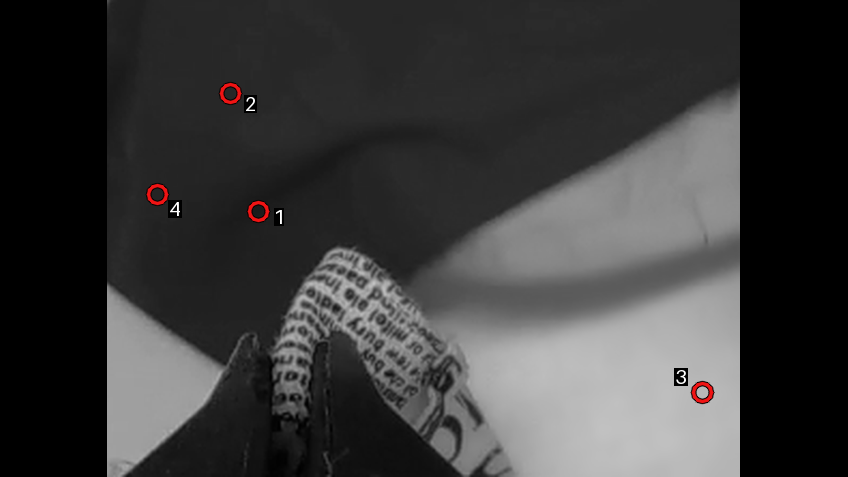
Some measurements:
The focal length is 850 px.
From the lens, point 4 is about 34.5 cm away.
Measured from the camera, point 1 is 32.7 cm away.
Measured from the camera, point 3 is 39.1 cm away.
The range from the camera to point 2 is 30.5 cm.
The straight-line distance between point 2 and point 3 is 24.0 cm.
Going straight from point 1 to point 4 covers 5.1 cm.
